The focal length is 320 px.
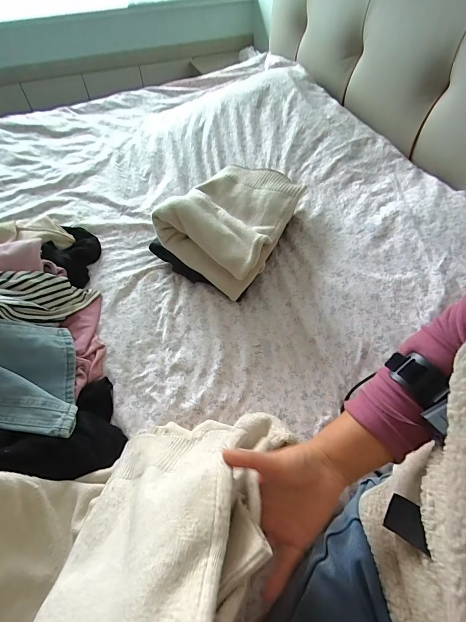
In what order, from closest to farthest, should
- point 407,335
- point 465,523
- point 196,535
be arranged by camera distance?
1. point 465,523
2. point 196,535
3. point 407,335

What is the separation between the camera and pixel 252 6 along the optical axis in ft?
5.478

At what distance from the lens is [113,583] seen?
251 millimetres

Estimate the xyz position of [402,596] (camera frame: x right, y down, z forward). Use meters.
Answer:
(0.150, 0.254, 0.288)

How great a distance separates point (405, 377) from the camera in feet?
1.061

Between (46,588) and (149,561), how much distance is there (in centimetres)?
23.6

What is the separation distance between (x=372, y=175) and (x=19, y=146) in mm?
1104

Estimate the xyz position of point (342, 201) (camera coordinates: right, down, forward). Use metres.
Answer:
(0.251, -0.250, 0.742)

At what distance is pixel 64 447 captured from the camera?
457 millimetres

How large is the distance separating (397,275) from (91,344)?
0.563 m

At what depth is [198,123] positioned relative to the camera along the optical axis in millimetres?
1040

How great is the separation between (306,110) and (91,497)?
1.032 metres

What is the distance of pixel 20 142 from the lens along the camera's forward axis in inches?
43.41

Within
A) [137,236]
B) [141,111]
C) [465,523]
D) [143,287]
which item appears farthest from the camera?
[141,111]

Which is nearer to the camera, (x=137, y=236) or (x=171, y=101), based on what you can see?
(x=137, y=236)

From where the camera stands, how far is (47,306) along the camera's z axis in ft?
2.025

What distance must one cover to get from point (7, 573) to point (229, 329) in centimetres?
43.5

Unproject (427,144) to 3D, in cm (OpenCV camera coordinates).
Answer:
(50.6, -43.3, 84.3)

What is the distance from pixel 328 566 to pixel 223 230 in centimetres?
52.8

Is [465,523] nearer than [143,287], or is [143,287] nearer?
[465,523]

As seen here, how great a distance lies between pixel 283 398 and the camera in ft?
1.747

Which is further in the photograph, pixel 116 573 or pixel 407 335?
pixel 407 335

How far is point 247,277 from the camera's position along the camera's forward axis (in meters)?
0.614
